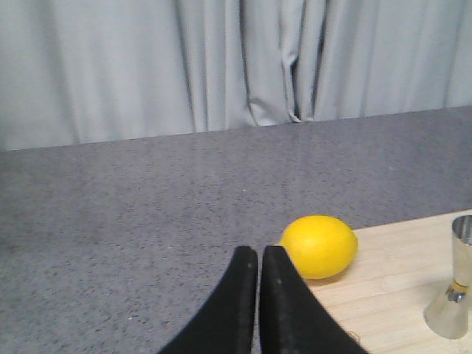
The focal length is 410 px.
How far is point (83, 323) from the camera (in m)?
0.423
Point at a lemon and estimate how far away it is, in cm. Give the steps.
Location: (319, 242)
Edge pixels: (302, 217), (339, 271)
Span in the image = sqrt((339 - 302)^2 + (271 - 217)^2) = 65 px
True span ≈ 6.6 cm
Distance = focal length * true span / span in the image = 410 * 6.6 / 65 = 41.6 cm
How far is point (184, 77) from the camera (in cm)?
72.0
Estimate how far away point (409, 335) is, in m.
0.397
